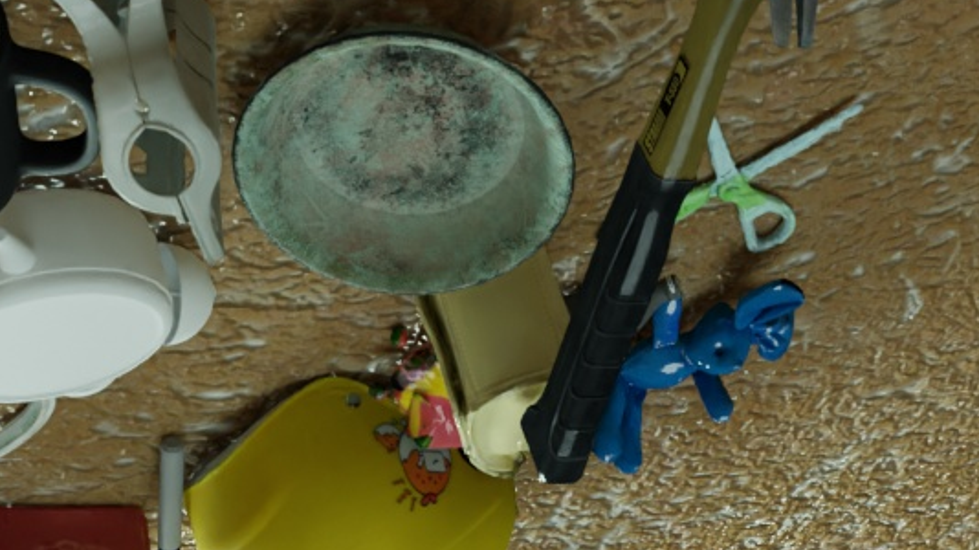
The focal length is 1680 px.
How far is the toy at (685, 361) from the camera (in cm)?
107.5
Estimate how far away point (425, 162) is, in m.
0.768
